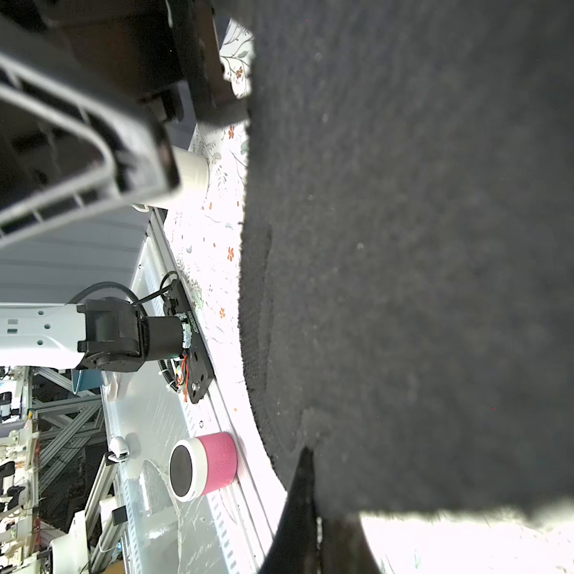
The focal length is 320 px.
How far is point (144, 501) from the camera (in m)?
0.633
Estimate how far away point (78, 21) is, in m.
0.101
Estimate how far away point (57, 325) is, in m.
0.383
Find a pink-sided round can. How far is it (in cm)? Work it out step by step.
Position in the image: (204, 464)
Endpoints: (169, 473), (238, 459)
Apparent size = sqrt((238 - 169)^2 + (473 - 459)^2) = 70 px
Real size: about 8.4 cm
Depth = focal length * real size / apparent size = 320 * 8.4 / 70 = 38.4 cm
